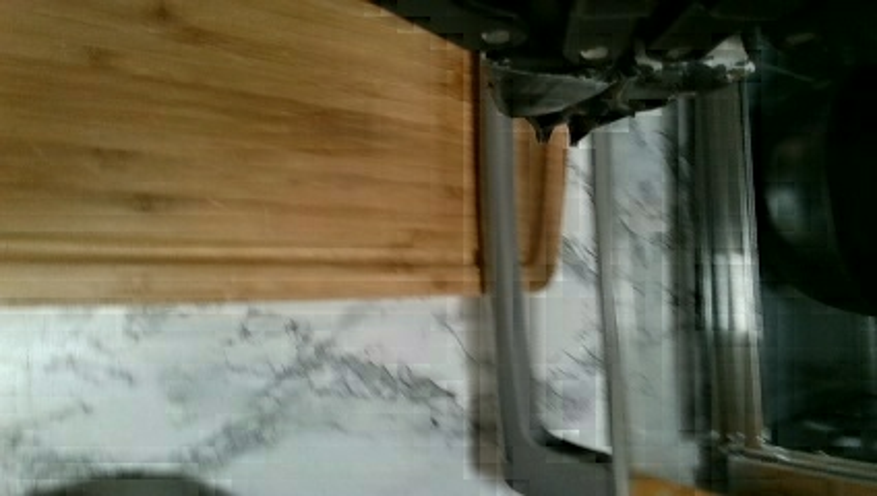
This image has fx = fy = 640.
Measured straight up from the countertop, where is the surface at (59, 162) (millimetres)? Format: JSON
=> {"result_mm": 17}
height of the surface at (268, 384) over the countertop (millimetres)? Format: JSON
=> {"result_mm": 0}
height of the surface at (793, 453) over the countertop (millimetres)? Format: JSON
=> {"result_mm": 69}
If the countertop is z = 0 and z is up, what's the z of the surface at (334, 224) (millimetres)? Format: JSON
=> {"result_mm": 18}
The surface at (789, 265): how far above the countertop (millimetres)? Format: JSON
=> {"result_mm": 60}
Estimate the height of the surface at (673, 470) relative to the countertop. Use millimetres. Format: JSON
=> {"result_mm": 0}
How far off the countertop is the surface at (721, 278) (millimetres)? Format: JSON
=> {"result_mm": 32}
